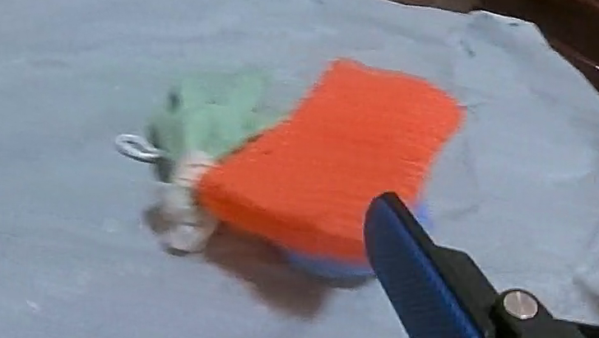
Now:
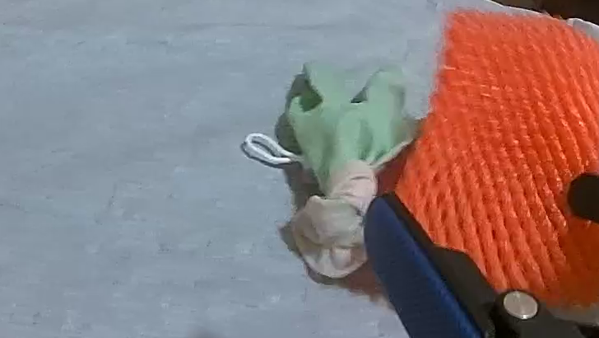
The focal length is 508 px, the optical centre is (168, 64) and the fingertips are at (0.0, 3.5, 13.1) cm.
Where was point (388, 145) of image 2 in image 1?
[236, 136]
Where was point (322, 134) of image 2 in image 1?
[174, 131]
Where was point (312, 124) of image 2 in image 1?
[168, 122]
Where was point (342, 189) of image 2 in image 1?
[179, 174]
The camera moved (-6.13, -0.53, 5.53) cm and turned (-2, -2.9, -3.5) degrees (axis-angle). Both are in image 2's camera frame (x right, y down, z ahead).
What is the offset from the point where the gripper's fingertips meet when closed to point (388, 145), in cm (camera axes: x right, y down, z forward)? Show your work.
Same point in image 1: (236, 136)
Lens distortion: too large to triangulate
Estimated depth ≈ 22.9 cm
Right of the camera ≈ 10.7 cm
Down from the camera ≈ 3.9 cm
From the fingertips = (right, down, depth) − fingertips = (10.7, 3.9, 22.9) − (0.0, 3.5, 13.1) = (10.7, 0.4, 9.8) cm
If I closed now, would that point be between the fingertips? no
